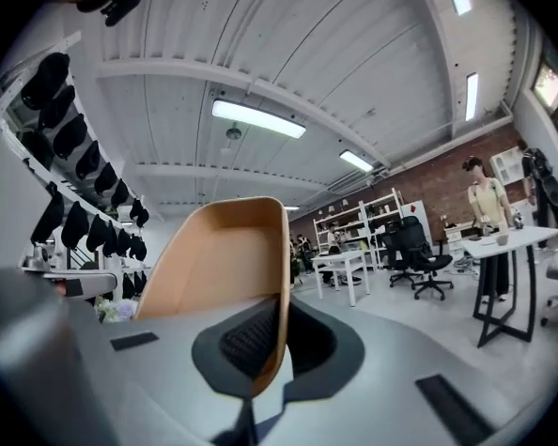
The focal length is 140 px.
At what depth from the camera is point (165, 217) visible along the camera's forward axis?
14.956ft

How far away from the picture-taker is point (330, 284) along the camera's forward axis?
3.065 metres

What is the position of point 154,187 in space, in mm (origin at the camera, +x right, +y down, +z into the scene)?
(-2973, -861, 2731)

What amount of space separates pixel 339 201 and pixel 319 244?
5.478 ft

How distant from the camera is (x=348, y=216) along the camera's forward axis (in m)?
4.246

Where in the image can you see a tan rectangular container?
[224, 265]

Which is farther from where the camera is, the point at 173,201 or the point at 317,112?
the point at 173,201

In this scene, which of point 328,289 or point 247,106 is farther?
point 328,289

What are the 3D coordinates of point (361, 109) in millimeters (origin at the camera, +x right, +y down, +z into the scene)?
(1246, -1754, 1650)

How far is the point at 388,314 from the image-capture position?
1.256 m

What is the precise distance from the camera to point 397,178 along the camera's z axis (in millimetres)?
3095

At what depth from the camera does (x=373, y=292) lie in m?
1.999

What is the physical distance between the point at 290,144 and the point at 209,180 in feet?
6.693

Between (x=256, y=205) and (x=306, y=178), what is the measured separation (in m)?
3.980

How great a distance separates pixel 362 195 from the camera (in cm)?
400.0

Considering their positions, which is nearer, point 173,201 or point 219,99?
point 219,99

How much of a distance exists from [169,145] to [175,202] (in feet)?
8.110

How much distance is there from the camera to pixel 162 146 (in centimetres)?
176.4
